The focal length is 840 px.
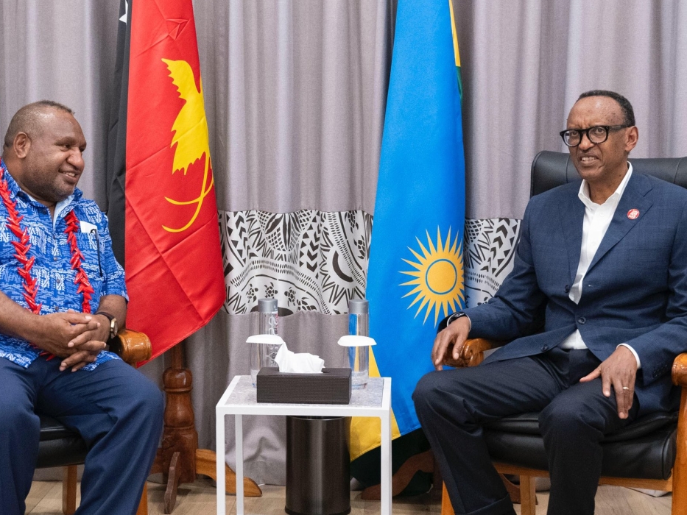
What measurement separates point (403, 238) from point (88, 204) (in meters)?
0.95

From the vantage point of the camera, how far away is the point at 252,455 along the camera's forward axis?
2.98 meters

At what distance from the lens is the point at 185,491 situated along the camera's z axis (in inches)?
113

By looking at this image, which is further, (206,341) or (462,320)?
(206,341)

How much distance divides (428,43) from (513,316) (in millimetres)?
878

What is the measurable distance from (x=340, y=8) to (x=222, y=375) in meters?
1.34

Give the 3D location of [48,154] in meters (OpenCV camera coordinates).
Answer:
(-0.80, -0.28, 2.26)

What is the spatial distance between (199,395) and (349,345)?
1070mm

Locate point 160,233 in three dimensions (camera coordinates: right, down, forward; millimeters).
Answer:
(-574, -75, 2634)

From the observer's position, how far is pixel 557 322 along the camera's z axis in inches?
91.5

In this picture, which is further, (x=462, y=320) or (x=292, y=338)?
(x=292, y=338)

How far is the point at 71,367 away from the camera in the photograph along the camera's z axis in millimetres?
2173

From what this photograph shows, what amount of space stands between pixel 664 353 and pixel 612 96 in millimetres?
705

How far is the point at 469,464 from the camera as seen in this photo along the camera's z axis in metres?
2.07

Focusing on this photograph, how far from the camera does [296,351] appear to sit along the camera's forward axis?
2988mm

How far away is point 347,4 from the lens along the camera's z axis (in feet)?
9.40

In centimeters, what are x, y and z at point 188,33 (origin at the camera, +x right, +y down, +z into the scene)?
(-50, -72, 268)

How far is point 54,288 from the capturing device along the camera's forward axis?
2.26 m

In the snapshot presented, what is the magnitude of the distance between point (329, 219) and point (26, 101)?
1.13 m

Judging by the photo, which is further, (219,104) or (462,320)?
(219,104)

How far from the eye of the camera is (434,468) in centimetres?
276
